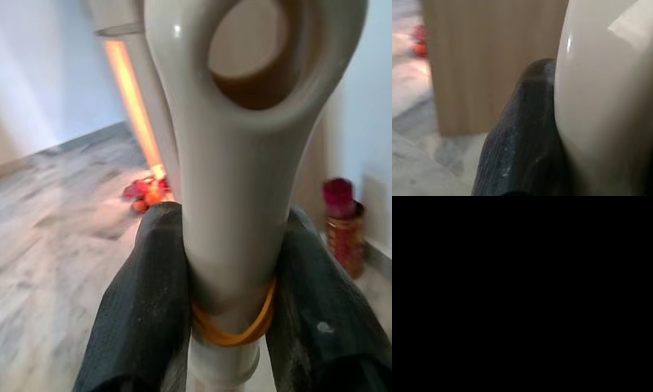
additional distance the spot at pixel [471, 101] beyond the spot at pixel [589, 157]:
98.5 centimeters
the spot at pixel [460, 96]–the spot at pixel [471, 101] distance:
3.8 centimeters
the spot at pixel [433, 87] → the spot at pixel [405, 168] length:
26.9 centimeters
distance from the spot at pixel [589, 157] to the spot at pixel [453, 163]:
101.7 centimeters
the spot at pixel [499, 62] z-depth:
96.0 centimeters
the spot at pixel [453, 163] camera distance:
103.0 centimeters
